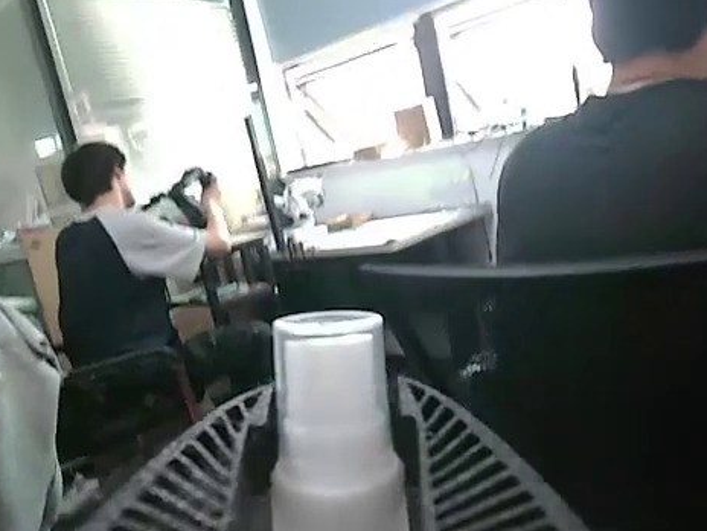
**Question:** how far away is pixel (169, 112) from pixel (93, 115)
I need it in feet. A rough figure will do. Don't use digits.
**Answer:** one foot

**Question:** Check which of pixel (95, 148) and pixel (459, 110) is farther from the camera.
**Answer:** pixel (459, 110)

**Question:** How far does pixel (93, 115) lie from the point of view of this shot? I need it in feet. A rough figure will do. Don't use digits.
**Answer:** eleven feet

**Question:** Please verify whether the lens is less than 0.3 feet from pixel (328, 519). (yes/no)
**Answer:** no

